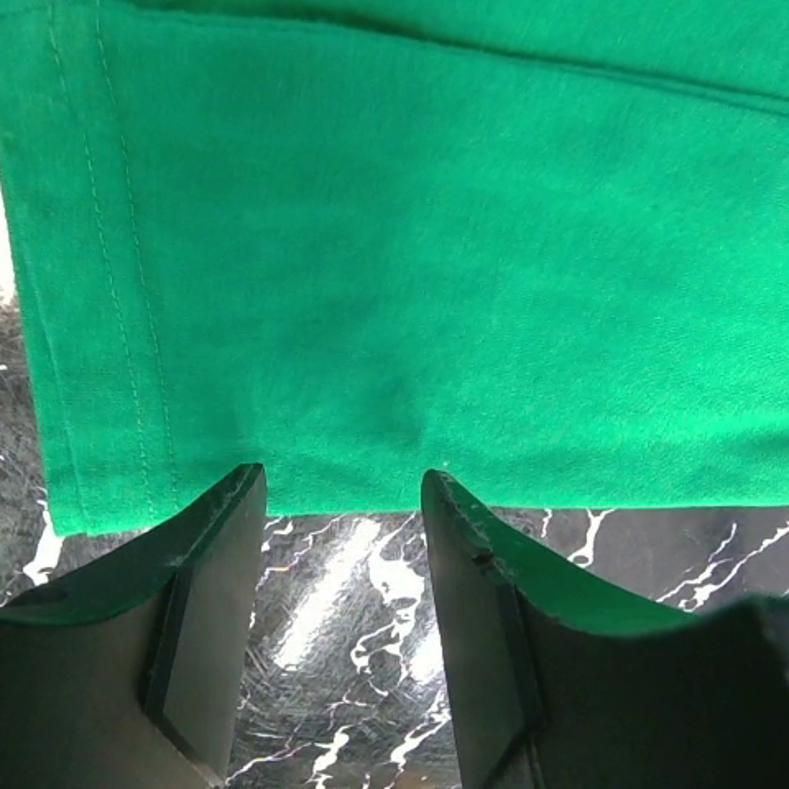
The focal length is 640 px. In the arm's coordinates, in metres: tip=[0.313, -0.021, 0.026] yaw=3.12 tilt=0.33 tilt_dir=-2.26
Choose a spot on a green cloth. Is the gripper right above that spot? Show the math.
Green cloth: pixel (539, 250)
Going straight down, the gripper lands at: (332, 448)
Gap right in the picture ≈ 0.046 m
Gap up in the picture ≈ 0.050 m
Picture right, in the arm's axes = (cos(yaw), sin(yaw)) = (cos(3.12), sin(3.12)) = (-1.000, 0.022)
Picture up, in the arm's axes = (-sin(yaw), cos(yaw)) = (-0.022, -1.000)
Move = gap right × picture right + gap up × picture up = 0.046 × (-1.000, 0.022) + 0.050 × (-0.022, -1.000) = (-0.047, -0.049) m
Goal = tip + move = (0.313, -0.021) + (-0.047, -0.049) = (0.266, -0.070) m
Distance to move = √((-0.047)² + (-0.049)²) = 0.068 m
Lined up (within 0.02 m)? 0.068 ≥ 0.02, so no
